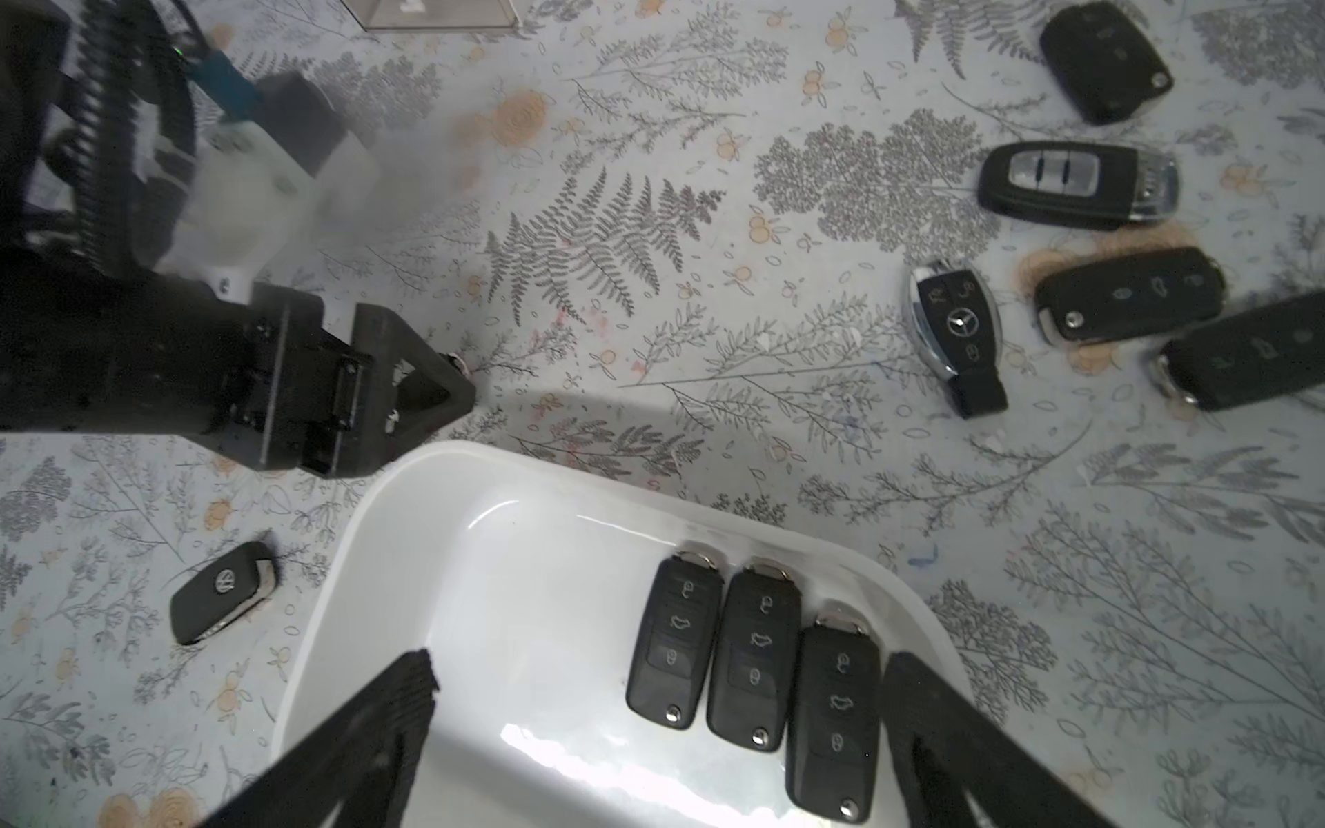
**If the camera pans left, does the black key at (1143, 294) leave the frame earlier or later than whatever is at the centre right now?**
Earlier

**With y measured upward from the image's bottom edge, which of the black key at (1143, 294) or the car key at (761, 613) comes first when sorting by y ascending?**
The car key

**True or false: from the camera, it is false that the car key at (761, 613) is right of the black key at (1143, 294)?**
True

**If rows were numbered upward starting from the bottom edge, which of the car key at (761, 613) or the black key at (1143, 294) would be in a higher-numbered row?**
The black key

